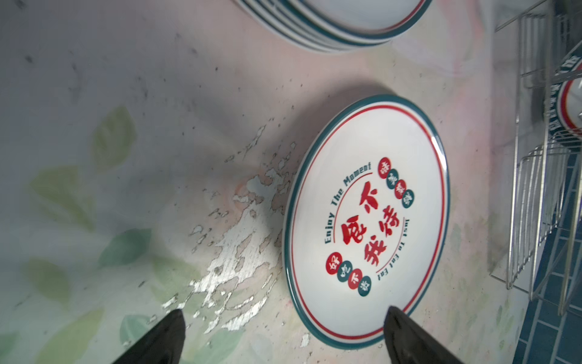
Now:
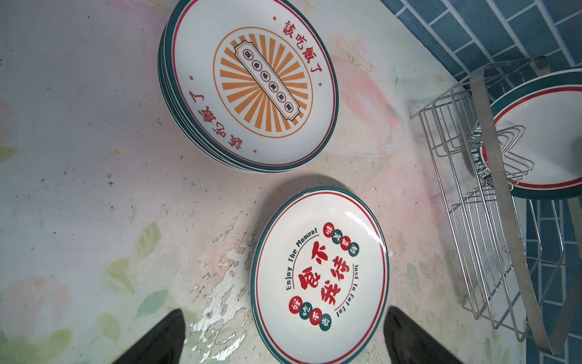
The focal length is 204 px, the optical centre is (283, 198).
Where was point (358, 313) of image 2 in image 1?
[402, 277]
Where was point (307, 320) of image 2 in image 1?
[345, 283]
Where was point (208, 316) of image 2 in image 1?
[217, 271]
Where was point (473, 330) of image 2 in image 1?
[492, 298]
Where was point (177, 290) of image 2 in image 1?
[169, 231]
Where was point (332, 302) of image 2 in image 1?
[375, 262]
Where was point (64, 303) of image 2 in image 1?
out of view
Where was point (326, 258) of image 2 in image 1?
[375, 207]
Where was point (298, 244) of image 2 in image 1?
[346, 182]
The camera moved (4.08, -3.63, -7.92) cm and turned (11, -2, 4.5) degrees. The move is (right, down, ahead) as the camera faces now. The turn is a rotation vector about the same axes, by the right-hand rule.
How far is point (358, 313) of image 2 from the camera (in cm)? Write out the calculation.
In image 1: (402, 277)
Lens distortion: small, but non-square pixels can throw off triangulation
Estimated depth ≈ 27.7 cm
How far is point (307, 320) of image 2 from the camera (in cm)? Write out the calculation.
In image 1: (345, 283)
Lens distortion: small, but non-square pixels can throw off triangulation
Estimated depth ≈ 25.0 cm
